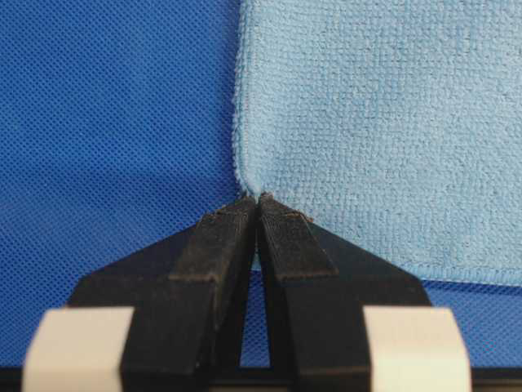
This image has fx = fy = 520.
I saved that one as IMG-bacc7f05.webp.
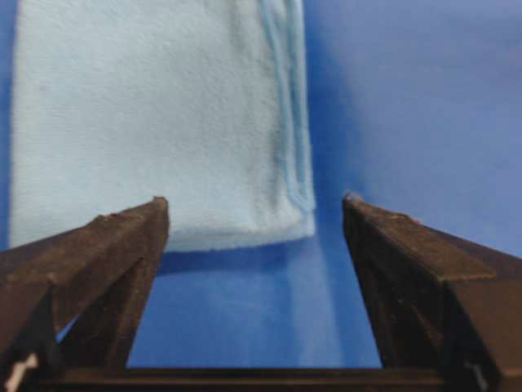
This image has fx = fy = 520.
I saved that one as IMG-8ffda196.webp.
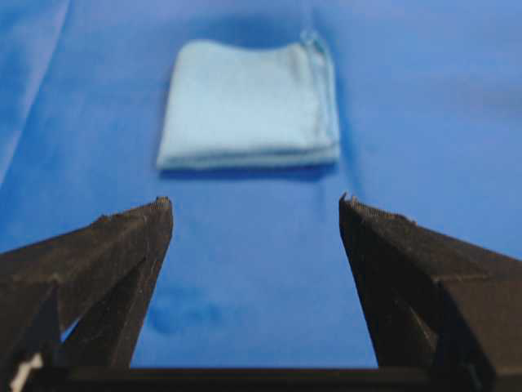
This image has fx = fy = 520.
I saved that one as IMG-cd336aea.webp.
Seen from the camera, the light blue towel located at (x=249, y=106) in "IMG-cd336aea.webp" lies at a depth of 44.3 centimeters.
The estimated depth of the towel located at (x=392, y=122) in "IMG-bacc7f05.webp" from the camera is 15.9 centimeters.
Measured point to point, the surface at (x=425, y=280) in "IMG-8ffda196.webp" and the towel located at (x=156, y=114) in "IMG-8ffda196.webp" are 16.5 centimeters apart.
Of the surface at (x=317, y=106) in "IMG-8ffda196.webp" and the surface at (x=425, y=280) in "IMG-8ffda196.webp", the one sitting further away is the surface at (x=317, y=106) in "IMG-8ffda196.webp".
